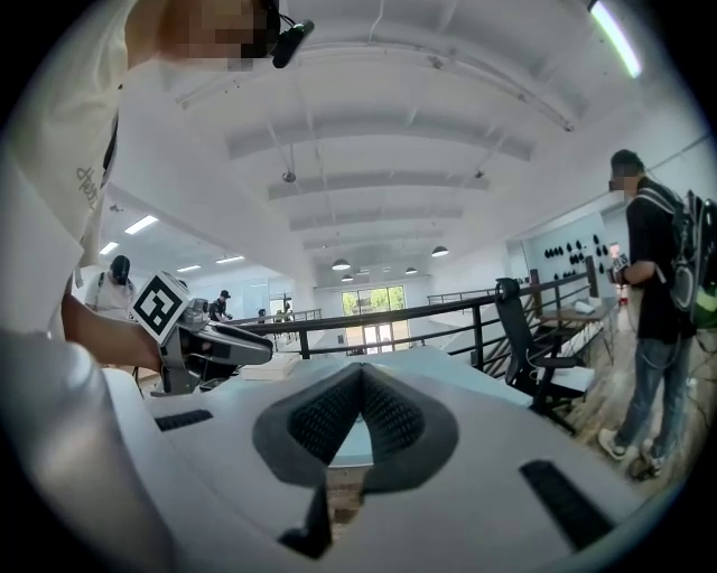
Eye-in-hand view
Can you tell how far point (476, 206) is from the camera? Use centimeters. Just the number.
428.4

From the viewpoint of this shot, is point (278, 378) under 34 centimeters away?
Nope.

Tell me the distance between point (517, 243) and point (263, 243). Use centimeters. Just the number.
695.0

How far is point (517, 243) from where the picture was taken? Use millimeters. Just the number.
3991

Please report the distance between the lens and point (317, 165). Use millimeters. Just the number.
2857

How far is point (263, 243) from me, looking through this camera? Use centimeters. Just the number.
345.9

